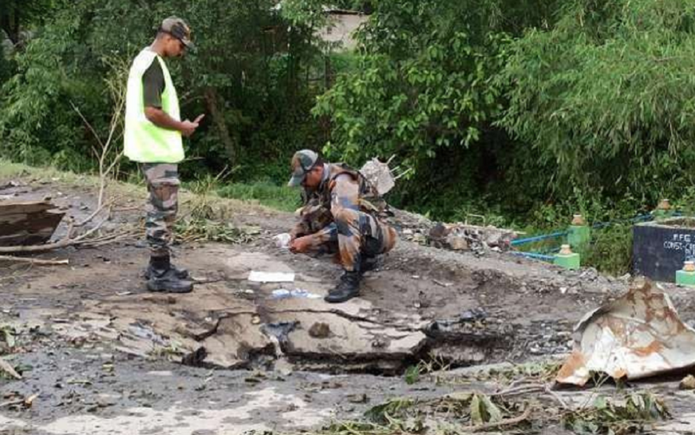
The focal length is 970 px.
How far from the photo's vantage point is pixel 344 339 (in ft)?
20.0

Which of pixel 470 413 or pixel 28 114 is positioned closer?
pixel 470 413

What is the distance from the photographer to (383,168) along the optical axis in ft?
29.8

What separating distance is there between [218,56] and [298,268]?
1005 cm

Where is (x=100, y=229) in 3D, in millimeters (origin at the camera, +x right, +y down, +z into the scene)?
(-1970, 92, 7746)

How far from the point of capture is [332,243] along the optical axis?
22.3 feet

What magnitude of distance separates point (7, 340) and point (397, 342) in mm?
2297

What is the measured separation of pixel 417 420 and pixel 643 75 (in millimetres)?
6627

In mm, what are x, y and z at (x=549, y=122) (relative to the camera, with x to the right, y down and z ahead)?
(2282, -1074, 10992)

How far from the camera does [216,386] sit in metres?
4.61

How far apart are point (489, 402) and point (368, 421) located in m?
0.49

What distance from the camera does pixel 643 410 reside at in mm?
3883

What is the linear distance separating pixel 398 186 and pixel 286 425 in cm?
1084

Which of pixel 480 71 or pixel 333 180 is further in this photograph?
pixel 480 71

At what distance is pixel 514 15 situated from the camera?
1304 centimetres

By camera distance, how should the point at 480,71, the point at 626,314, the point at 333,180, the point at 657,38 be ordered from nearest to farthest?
the point at 626,314 < the point at 333,180 < the point at 657,38 < the point at 480,71

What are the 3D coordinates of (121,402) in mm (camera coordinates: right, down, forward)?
(-999, 817, 4305)

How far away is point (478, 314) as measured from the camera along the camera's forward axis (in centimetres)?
636

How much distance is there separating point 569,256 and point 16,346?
15.9 ft

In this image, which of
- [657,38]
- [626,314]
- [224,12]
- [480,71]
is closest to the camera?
[626,314]

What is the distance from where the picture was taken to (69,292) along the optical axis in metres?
6.25

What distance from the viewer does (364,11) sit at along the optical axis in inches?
571

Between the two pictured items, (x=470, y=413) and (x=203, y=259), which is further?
(x=203, y=259)
